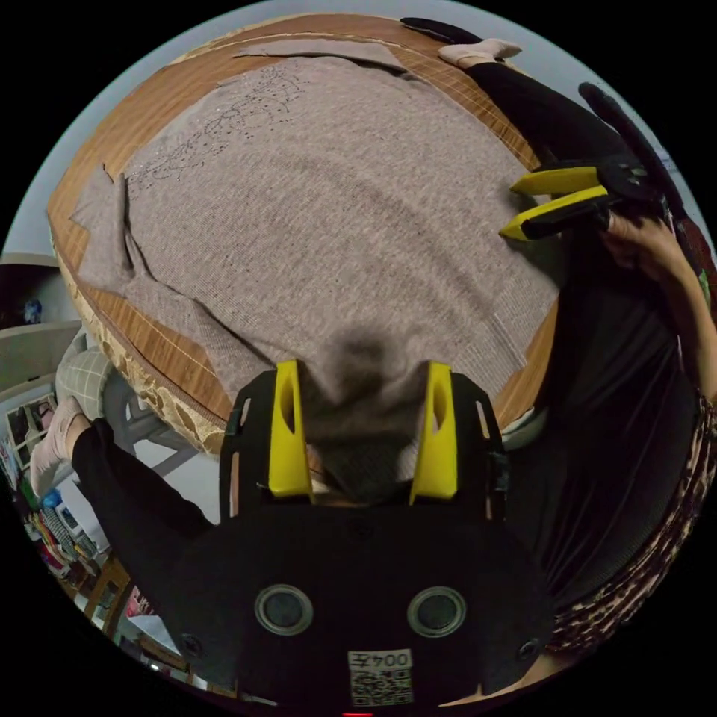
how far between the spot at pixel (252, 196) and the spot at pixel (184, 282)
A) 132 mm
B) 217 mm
A) 132 mm
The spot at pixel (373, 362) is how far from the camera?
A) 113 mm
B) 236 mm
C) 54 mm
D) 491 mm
B) 236 mm
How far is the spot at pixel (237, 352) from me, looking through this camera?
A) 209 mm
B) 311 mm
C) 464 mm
A) 209 mm
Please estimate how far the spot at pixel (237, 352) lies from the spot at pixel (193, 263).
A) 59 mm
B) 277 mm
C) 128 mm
C) 128 mm
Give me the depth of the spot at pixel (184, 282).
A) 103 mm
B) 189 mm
B) 189 mm
